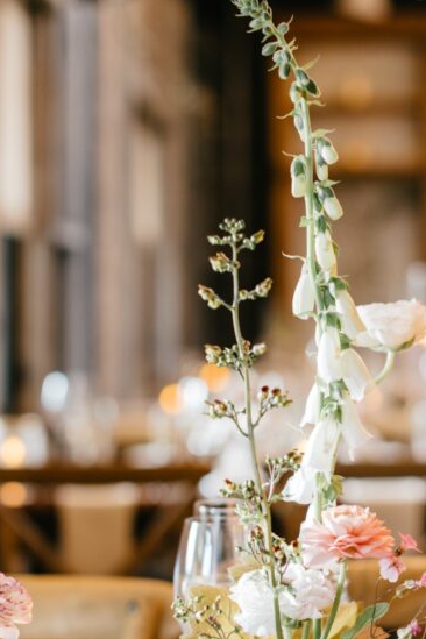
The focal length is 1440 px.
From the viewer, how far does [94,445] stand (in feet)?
14.7

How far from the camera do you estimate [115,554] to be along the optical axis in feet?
10.8

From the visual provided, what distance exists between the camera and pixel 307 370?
19.1 ft

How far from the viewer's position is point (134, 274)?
290 inches

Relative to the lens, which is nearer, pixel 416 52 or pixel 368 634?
pixel 368 634

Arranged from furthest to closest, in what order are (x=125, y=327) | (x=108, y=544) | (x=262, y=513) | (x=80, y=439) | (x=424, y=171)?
1. (x=424, y=171)
2. (x=125, y=327)
3. (x=80, y=439)
4. (x=108, y=544)
5. (x=262, y=513)

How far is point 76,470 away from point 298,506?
2.35 ft

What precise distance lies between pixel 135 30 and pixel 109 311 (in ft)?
5.17

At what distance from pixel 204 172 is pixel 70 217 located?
12.4 ft

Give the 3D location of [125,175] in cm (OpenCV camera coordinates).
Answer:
(-42, -69, 694)

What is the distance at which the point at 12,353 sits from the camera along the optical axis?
5.12 metres

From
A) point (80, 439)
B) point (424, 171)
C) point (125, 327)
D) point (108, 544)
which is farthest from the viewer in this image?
point (424, 171)

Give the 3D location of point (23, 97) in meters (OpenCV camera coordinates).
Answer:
(-0.67, -0.79, 5.16)

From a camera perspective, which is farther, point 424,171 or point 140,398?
point 424,171

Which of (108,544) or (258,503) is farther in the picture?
(108,544)

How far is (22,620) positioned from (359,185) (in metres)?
8.46

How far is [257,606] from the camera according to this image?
94 centimetres

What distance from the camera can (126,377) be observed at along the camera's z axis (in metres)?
7.01

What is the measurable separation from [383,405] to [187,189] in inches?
132

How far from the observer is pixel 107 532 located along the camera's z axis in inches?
130

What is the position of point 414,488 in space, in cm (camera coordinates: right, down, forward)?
(51, 43, 364)

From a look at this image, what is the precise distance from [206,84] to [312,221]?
8640mm

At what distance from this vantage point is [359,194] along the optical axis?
30.6 feet
